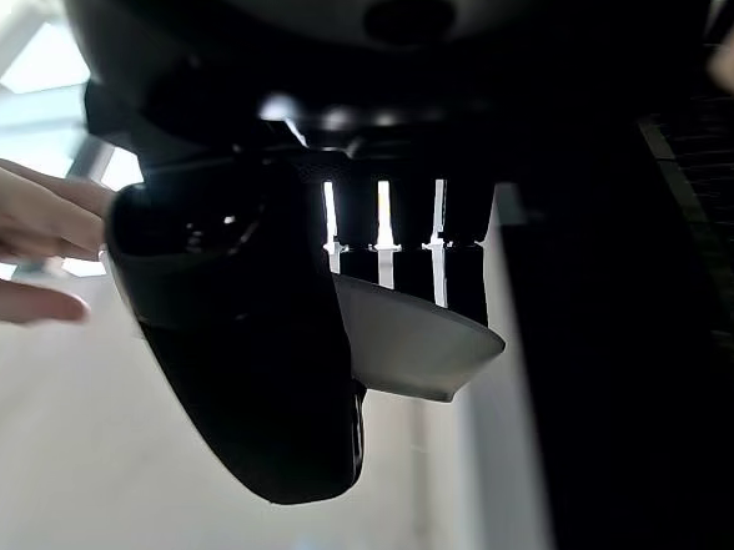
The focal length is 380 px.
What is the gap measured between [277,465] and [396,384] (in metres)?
0.034

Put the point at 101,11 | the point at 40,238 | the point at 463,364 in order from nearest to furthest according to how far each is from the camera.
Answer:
the point at 101,11 → the point at 463,364 → the point at 40,238

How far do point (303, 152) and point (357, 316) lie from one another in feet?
0.123

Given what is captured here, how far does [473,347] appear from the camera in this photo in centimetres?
9.8

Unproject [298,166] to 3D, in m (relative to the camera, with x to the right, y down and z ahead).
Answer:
(-0.011, -0.018, 0.062)

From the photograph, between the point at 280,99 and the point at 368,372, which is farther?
the point at 368,372

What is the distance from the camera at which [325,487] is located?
80mm

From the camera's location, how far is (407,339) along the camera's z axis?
9.0cm

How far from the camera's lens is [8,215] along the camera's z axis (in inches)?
7.17

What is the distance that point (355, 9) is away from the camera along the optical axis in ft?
0.146

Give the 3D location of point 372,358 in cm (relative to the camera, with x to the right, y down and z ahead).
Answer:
(0.1, 2.0, 9.0)

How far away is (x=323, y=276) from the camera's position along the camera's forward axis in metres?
0.070

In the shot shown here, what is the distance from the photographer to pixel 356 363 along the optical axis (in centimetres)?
8.9

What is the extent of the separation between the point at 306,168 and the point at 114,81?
0.027 meters

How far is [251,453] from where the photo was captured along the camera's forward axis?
7.5cm

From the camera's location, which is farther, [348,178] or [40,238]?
[40,238]
